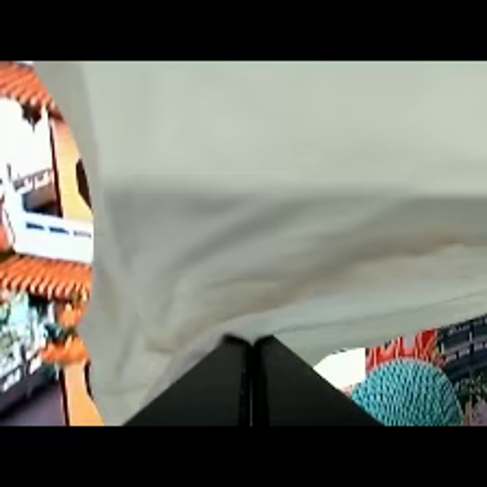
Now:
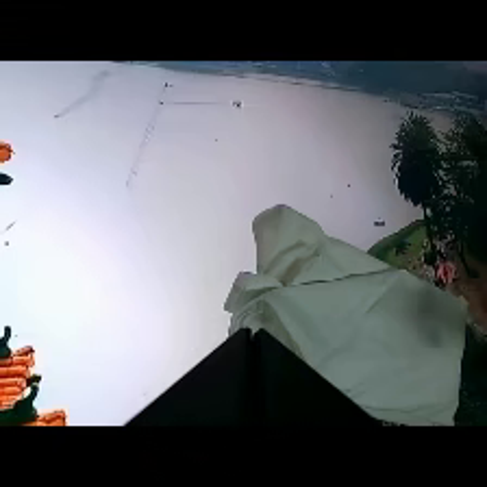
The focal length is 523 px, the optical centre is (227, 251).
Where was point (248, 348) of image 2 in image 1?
on the gripper
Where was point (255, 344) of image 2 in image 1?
on the gripper
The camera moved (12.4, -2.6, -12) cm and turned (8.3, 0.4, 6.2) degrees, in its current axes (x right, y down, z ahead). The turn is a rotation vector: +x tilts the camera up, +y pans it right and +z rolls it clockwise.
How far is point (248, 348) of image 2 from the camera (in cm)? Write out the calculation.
In image 1: it moves with the camera, so can't triangulate
Depth ≈ 14.7 cm
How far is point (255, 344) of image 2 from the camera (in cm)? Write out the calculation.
In image 1: it moves with the camera, so can't triangulate
Depth ≈ 14.6 cm
